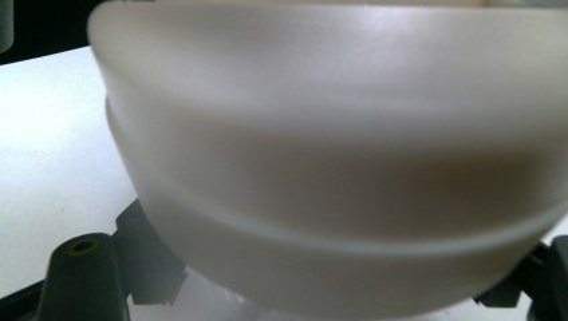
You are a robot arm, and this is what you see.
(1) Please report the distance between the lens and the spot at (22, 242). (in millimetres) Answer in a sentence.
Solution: In this image, the depth of the spot at (22, 242) is roughly 145 mm.
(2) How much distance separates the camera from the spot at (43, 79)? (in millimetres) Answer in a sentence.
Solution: The spot at (43, 79) lies at roughly 290 mm from the camera.
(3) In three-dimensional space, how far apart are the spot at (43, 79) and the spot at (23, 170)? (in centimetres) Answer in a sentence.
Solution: Going straight from the spot at (43, 79) to the spot at (23, 170) covers 15.5 cm.
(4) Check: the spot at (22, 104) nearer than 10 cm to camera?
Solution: no
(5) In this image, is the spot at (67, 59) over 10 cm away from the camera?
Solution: yes
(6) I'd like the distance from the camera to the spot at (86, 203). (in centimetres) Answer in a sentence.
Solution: In this image, the depth of the spot at (86, 203) is roughly 16.4 cm.
